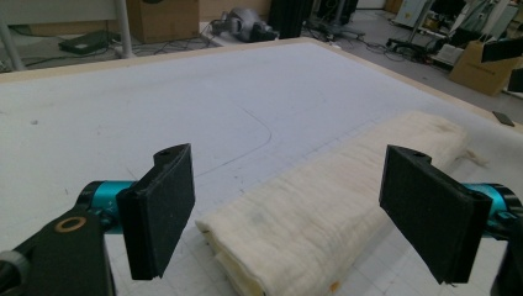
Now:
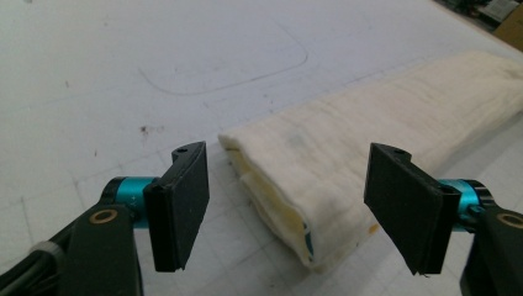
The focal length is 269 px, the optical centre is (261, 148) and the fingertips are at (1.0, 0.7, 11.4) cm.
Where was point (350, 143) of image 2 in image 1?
[303, 214]
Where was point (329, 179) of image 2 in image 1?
[287, 248]
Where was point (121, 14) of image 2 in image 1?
[111, 121]
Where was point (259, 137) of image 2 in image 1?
[227, 220]
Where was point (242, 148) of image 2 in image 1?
[212, 232]
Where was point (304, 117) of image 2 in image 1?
[264, 196]
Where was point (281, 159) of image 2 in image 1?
[245, 237]
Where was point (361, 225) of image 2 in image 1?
[315, 286]
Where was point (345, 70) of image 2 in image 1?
[305, 143]
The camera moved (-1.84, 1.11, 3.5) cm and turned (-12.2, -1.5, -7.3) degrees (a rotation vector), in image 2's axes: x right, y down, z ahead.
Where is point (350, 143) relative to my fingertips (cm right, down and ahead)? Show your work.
In image 1: (303, 214)
Lens distortion: small
With the camera's turn undone = (303, 214) rotated by (12.2, 1.5, 7.3) degrees = (304, 161)
Disparity in x = 304 - 350 = -46 px
Pixels from centre = 304 - 261 = 43 px
Depth = (focal length * move right - pixels from centre * move ahead) / disparity = (269 * (-1.84) - 43 * 3.5) / (-46) = (-494.96 - 150.5) / (-46) = -645.46 / (-46) = 14.0 cm
Right of the camera = (x - centre x) * depth / focal length = (350 - 261) * 14.0 / 269 = 4.6 cm
Down from the camera = (y - centre y) * depth / focal length = (143 - 148) * 14.0 / 269 = -0.3 cm
From the fingertips = (right, down, depth) - fingertips = (4.6, -0.3, 14.0) - (1.0, 0.7, 11.4) = (3.6, -1.0, 2.6) cm
Between the fingers? no
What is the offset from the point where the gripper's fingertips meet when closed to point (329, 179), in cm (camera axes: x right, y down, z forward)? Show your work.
In image 1: (287, 248)
Lens distortion: small
With the camera's turn undone = (287, 248) rotated by (12.2, 1.5, 7.3) degrees = (284, 190)
Disparity in x = 284 - 329 = -45 px
Pixels from centre = 284 - 261 = 23 px
Depth = (focal length * move right - pixels from centre * move ahead) / disparity = (269 * (-1.84) - 23 * 3.5) / (-45) = (-494.96 - 80.5) / (-45) = -575.46 / (-45) = 12.8 cm
Right of the camera = (x - centre x) * depth / focal length = (329 - 261) * 12.8 / 269 = 3.2 cm
Down from the camera = (y - centre y) * depth / focal length = (179 - 148) * 12.8 / 269 = 1.5 cm
From the fingertips = (right, down, depth) - fingertips = (3.2, 1.5, 12.8) - (1.0, 0.7, 11.4) = (2.2, 0.8, 1.4) cm
Between the fingers? maybe
